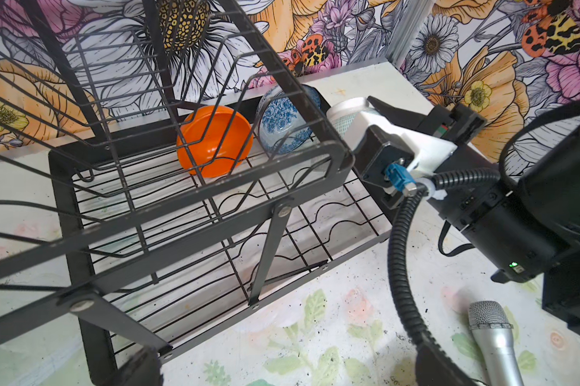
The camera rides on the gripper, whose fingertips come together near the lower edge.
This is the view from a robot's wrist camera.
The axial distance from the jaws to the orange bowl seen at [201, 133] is 31.4cm.
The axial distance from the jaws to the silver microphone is 17.9cm.
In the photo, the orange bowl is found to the left of the gripper.
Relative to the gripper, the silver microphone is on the right.
